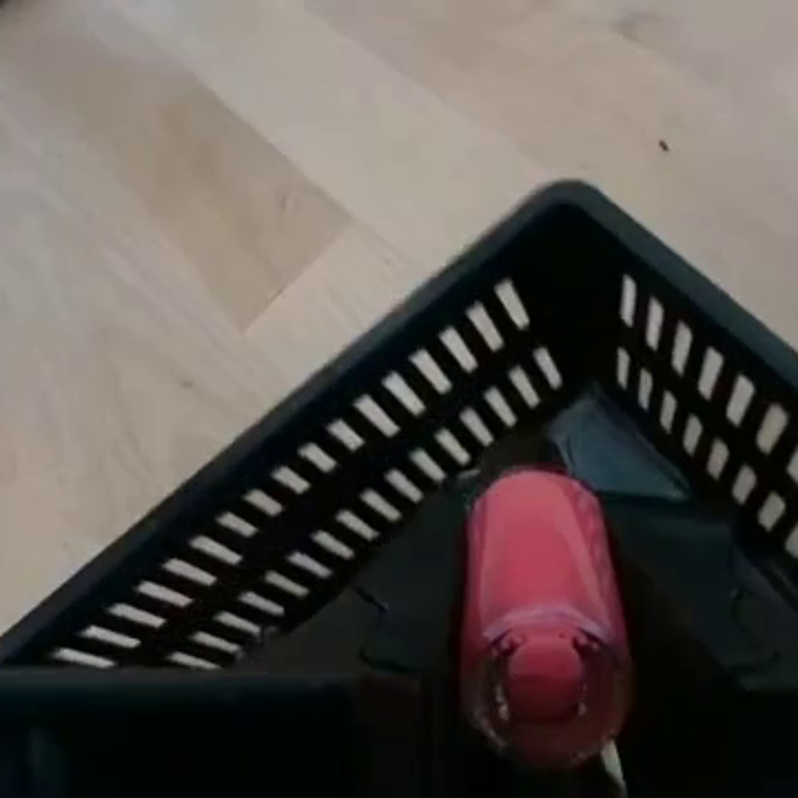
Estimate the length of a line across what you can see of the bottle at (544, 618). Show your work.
Physical size ≈ 1.6 cm
Endpoints: (464, 618), (621, 618)
Size in pixels = 621 − 464 = 157 px
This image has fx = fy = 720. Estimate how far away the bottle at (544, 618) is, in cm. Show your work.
Distance = focal length × physical size / size in pixels = 720 × 1.6 / 157 = 7.3 cm
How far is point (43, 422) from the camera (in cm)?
22.2
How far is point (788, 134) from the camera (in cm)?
18.0
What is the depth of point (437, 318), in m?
0.129
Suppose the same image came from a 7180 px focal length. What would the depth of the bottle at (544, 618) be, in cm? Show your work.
Distance = focal length × physical size / size in pixels = 7180 × 1.6 / 157 = 73.2 cm
